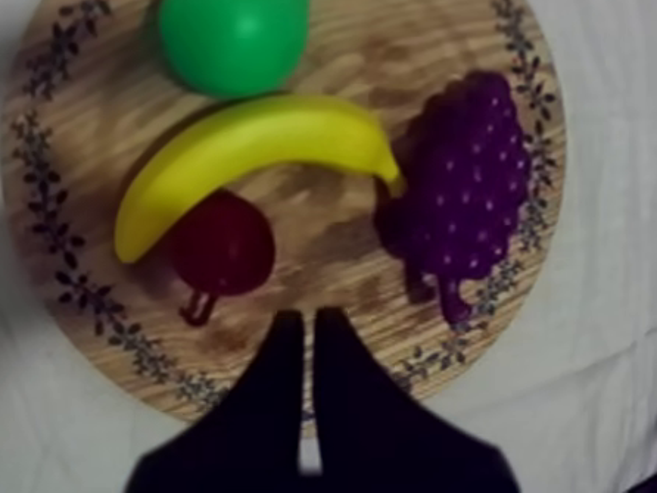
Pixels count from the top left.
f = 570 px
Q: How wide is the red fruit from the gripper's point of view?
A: 50mm
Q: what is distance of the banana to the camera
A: 263mm
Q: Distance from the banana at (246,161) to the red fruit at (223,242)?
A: 39mm
